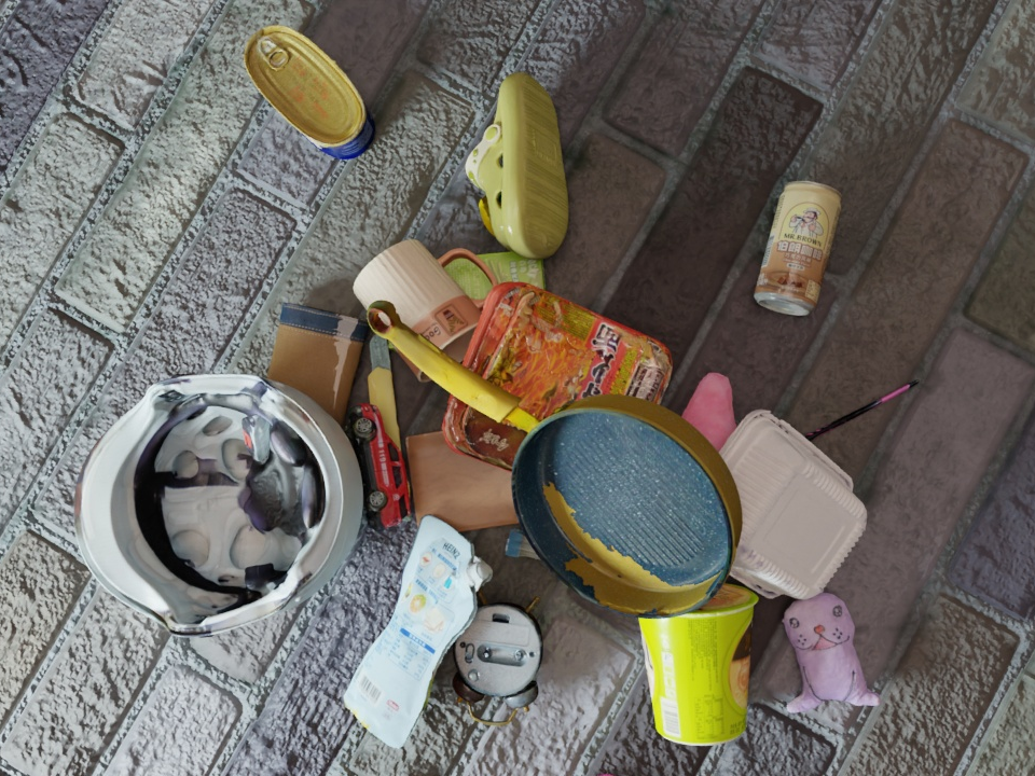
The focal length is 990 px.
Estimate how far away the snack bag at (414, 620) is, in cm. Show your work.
Endpoints: (461, 534), (374, 734)
Real size: about 20.0 cm
Size in pixels = sqrt((461 - 374)^2 + (734 - 534)^2) = 218 px
Distance from the camera = focal length * real size / size in pixels = 990 * 20.0 / 218 = 90.8 cm
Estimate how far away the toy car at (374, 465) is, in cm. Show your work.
Endpoints: (365, 402), (395, 526)
Real size: about 11.9 cm
Size in pixels = sqrt((395 - 365)^2 + (526 - 402)^2) = 128 px
Distance from the camera = focal length * real size / size in pixels = 990 * 11.9 / 128 = 92.0 cm
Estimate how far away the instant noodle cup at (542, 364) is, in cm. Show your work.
Endpoints: (474, 331), (661, 402)
Real size: about 18.3 cm
Size in pixels = sqrt((661 - 474)^2 + (402 - 331)^2) = 200 px
Distance from the camera = focal length * real size / size in pixels = 990 * 18.3 / 200 = 90.6 cm
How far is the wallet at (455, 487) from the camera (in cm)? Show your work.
Endpoints: (410, 480), (510, 480)
Real size: about 9.6 cm
Size in pixels = 510 - 410 = 100 px
Distance from the camera = focal length * real size / size in pixels = 990 * 9.6 / 100 = 95.0 cm
